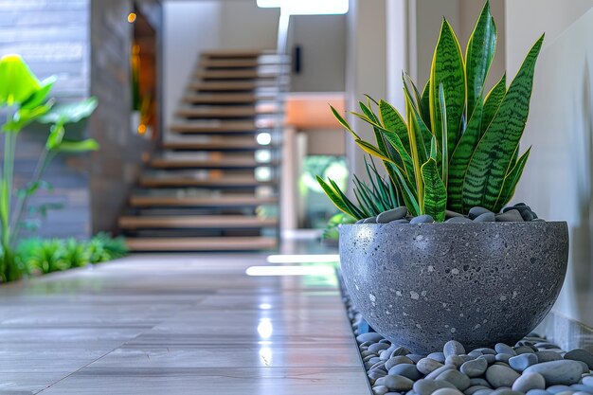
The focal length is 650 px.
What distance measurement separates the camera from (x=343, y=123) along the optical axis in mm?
1235

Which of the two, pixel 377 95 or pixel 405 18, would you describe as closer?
pixel 405 18

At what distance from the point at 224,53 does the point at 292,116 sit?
2.49 metres

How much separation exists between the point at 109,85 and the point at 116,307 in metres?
3.08

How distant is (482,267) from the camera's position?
111 centimetres

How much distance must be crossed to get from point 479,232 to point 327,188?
0.37 m

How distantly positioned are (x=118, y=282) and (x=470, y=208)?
6.42ft

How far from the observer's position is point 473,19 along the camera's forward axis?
2031mm

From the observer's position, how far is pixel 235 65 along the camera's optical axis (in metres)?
7.57

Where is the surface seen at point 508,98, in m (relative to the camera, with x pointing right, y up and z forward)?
(0.39, 0.18, 1.20)

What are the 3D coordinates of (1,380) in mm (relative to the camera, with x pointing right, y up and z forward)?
(-488, -302, 1075)

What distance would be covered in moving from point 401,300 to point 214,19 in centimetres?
753

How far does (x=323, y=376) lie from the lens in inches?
42.3

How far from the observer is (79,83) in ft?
13.9

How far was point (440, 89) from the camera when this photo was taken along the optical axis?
1.15 metres

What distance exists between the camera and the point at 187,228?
5.29 metres

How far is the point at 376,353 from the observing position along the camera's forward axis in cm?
129

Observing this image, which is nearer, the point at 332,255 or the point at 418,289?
the point at 418,289

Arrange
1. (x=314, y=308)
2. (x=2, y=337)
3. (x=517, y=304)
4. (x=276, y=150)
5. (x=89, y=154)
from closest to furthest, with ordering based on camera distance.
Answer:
(x=517, y=304)
(x=2, y=337)
(x=314, y=308)
(x=89, y=154)
(x=276, y=150)

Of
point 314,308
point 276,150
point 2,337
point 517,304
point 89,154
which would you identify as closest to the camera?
point 517,304

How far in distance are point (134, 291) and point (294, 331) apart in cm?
112

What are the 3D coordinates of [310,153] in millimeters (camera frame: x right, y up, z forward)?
(261, 828, 12367)

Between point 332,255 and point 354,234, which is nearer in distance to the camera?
point 354,234
